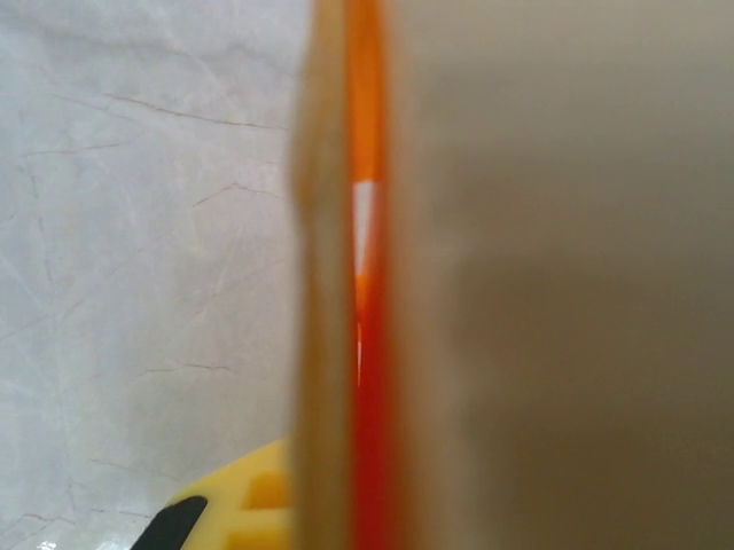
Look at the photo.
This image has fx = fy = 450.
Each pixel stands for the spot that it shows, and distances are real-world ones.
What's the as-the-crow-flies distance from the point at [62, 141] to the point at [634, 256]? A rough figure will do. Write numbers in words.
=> Five inches.
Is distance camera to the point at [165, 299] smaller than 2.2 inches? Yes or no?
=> No.
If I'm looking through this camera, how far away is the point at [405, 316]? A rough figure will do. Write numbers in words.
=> Four inches.
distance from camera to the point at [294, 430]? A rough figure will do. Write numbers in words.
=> Four inches.
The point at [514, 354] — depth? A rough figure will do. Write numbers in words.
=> Four inches.
